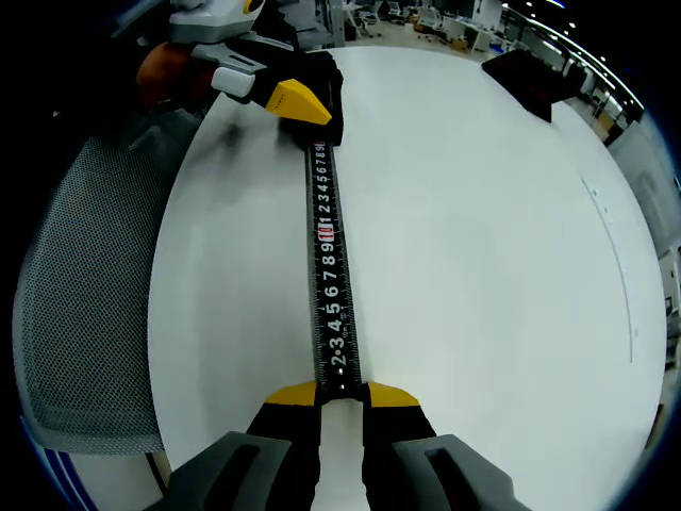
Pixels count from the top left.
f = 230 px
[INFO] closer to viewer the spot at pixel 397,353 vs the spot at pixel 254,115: The spot at pixel 397,353
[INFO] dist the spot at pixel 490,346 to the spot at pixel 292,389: 13.0 cm
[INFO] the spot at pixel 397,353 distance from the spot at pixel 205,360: 13.3 cm
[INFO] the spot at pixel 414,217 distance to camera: 15.9 cm
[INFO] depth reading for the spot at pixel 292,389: 9.1 cm
